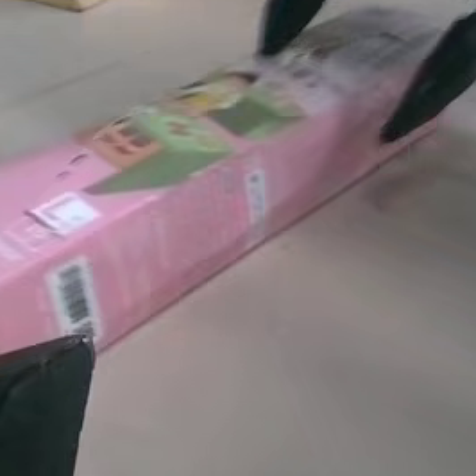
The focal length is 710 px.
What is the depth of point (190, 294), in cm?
25.6
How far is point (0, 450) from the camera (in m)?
0.069
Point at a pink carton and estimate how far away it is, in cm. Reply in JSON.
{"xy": [88, 235], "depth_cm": 20.7}
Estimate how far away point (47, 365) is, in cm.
8.4
